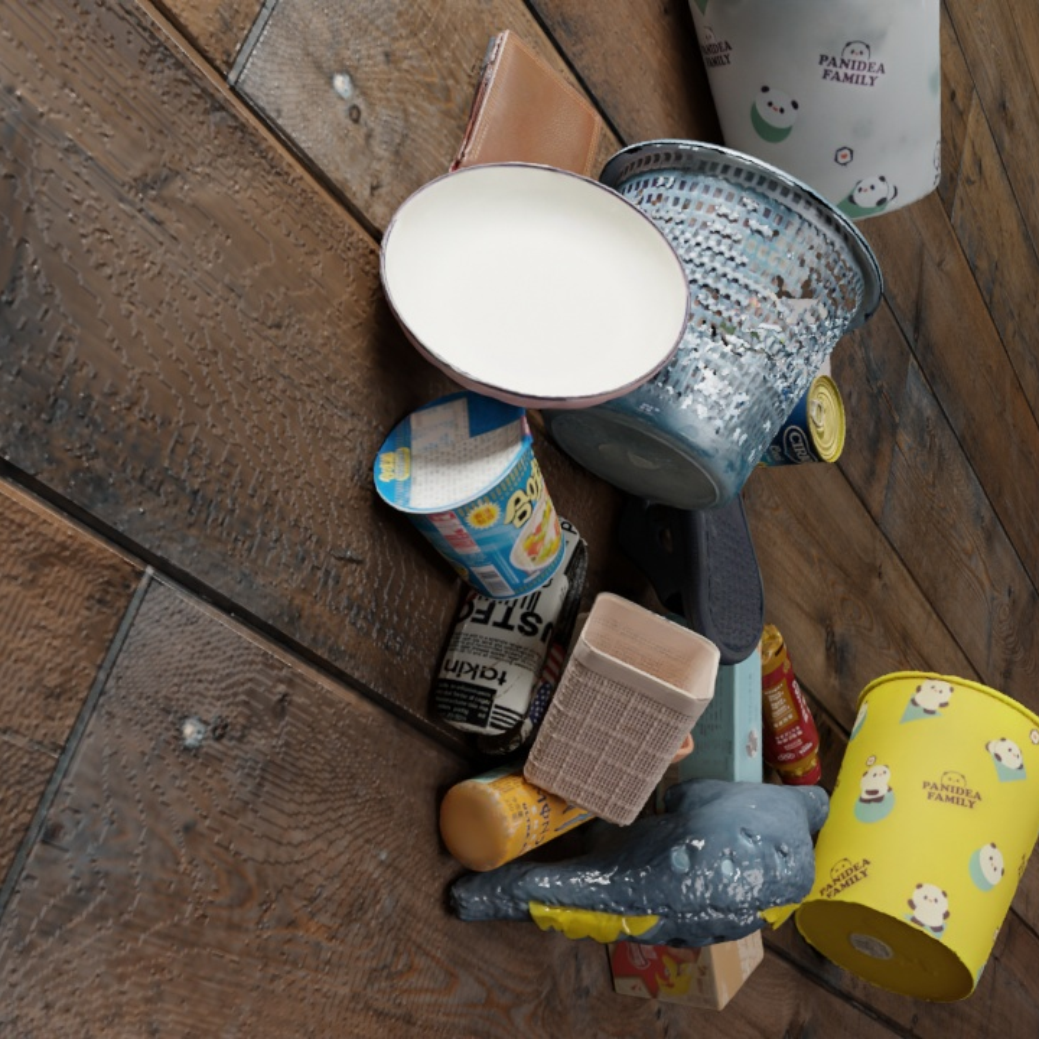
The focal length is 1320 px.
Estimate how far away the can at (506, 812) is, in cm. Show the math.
Edges: (464, 867), (581, 808)
Physical size ≈ 8.8 cm
Apparent size = √((581 - 464)² + (867 - 808)²) = 131 px
Depth = focal length · physical size / apparent size = 1320 · 8.8 / 131 = 88.7 cm
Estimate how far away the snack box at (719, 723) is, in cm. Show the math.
Edges: (755, 621), (659, 809)
Physical size ≈ 17.3 cm
Apparent size = √((755 - 659)² + (809 - 621)²) = 211 px
Depth = focal length · physical size / apparent size = 1320 · 17.3 / 211 = 108.2 cm
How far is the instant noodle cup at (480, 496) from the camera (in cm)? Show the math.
Edges: (406, 417), (561, 566)
Physical size ≈ 13.4 cm
Apparent size = √((561 - 406)² + (566 - 417)²) = 215 px
Depth = focal length · physical size / apparent size = 1320 · 13.4 / 215 = 82.3 cm
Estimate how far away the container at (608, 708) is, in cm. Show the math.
Edges: (666, 619), (575, 806)
Physical size ≈ 13.4 cm
Apparent size = √((666 - 575)² + (806 - 619)²) = 208 px
Depth = focal length · physical size / apparent size = 1320 · 13.4 / 208 = 85.0 cm
